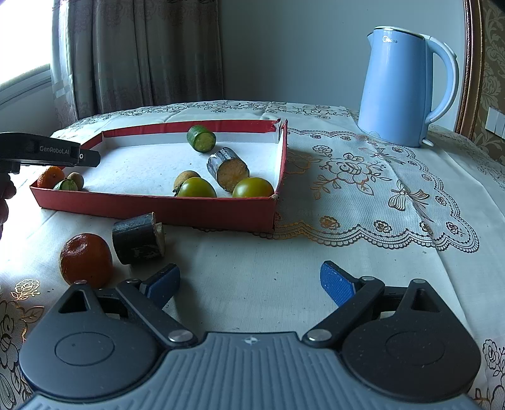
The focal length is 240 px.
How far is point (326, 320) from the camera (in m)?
0.064
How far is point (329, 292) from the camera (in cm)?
12.9
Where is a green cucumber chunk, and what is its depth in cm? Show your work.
Position in the image: (201, 138)
Opposite edges: (193, 149), (207, 129)
Apparent size = sqrt((207 - 193)^2 + (149 - 129)^2) = 24 px
Physical size ≈ 3.2 cm
Distance = focal length * physical size / apparent size = 240 * 3.2 / 24 = 32.0 cm
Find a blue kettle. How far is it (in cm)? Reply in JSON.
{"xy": [407, 84], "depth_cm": 31.0}
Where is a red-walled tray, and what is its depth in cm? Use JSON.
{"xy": [151, 207], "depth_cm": 18.1}
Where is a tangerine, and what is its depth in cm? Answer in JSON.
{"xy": [86, 259], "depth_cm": 13.0}
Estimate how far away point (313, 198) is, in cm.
23.0
